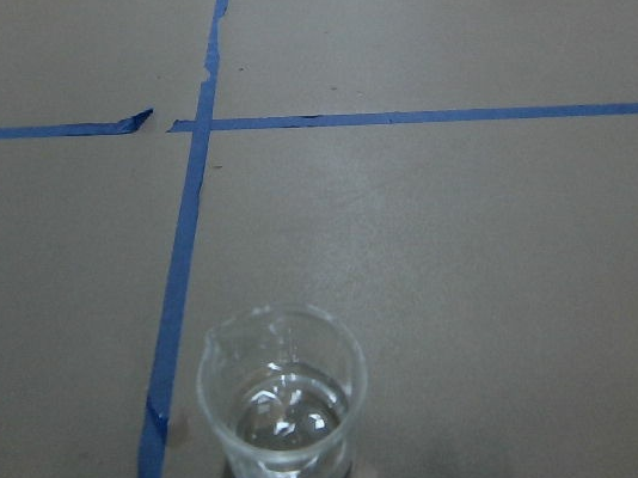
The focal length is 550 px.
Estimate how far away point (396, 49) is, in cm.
38.7
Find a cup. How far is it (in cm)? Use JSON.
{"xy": [282, 369], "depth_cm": 22.7}
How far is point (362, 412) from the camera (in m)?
0.214
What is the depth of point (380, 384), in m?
0.222
